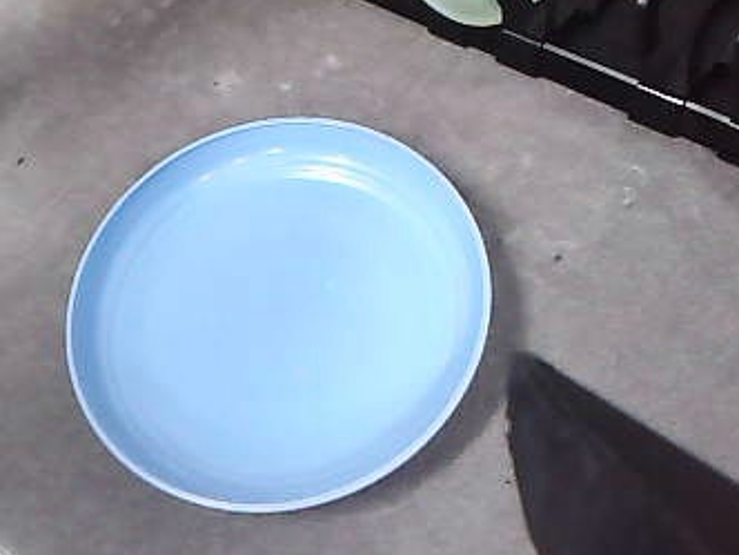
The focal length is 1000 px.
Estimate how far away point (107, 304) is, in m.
0.492
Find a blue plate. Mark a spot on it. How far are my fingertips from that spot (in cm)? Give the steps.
Where the fingertips would meet: at (239, 389), depth ≈ 12.3 cm
Blue plate: at (281, 297), depth ≈ 47.9 cm
Ahead = object depth - fingertip depth = 47.9 - 12.3 = 35.6 cm
Right of the fingertips ≈ 2.3 cm
Down from the fingertips ≈ 4.2 cm
Straight-line distance = √(ahead² + right² + down²) = √(35.6² + 2.3² + 4.2²) = 35.9 cm
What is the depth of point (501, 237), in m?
0.478
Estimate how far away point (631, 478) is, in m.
0.090
